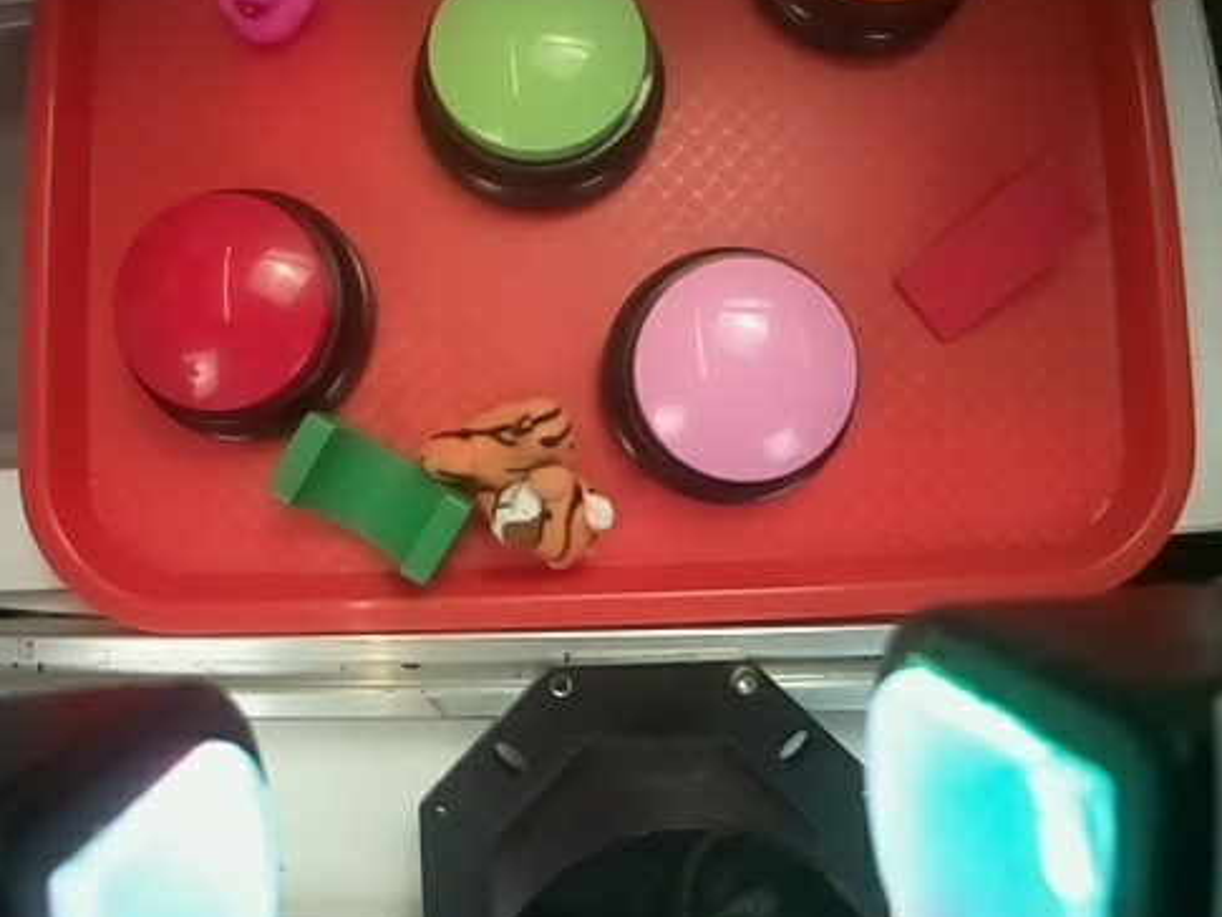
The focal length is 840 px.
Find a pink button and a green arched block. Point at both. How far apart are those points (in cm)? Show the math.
Pink button: pixel (736, 369), depth: about 26.3 cm
Green arched block: pixel (364, 495), depth: about 26.7 cm
Offset in the image plane: about 12.6 cm
Depth offset = 26.7 - 26.3 = 0.4 cm
Total distance = sqrt(offset in the image plane^2 + depth offset^2) = sqrt(12.6^2 + 0.4^2) = 12.6 cm
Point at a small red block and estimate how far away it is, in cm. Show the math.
Location: (993, 248)
Edges: (970, 214), (1025, 286)
Size in pixels = sqrt((1025 - 970)^2 + (286 - 214)^2) = 91 px
Actual size: about 3.3 cm
Depth = focal length * actual size / size in pixels = 840 * 3.3 / 91 = 30.5 cm
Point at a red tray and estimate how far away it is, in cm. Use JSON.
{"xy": [94, 202], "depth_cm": 29.0}
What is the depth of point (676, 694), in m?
0.27
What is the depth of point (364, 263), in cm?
28.7
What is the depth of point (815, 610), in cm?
27.8
